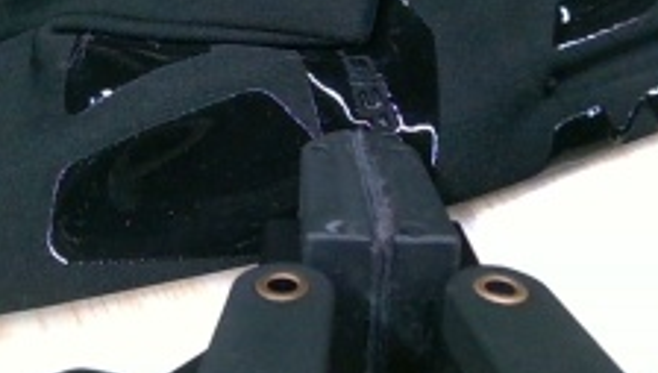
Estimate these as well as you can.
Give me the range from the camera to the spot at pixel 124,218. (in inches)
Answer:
Around 4.5 in.
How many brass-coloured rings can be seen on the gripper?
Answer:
There are two brass-coloured rings on the gripper.
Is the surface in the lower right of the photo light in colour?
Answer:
Yes, the surface there is pale.
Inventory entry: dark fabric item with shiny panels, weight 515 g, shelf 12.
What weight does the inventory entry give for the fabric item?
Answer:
The entry gives a weight of 515 g.
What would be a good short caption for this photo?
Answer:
A dark gripper reaches toward a black fabric item with glossy patches.
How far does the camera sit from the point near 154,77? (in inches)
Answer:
Depth: 4.8 in.
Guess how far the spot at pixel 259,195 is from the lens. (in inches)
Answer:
About 4.7 in from the camera.
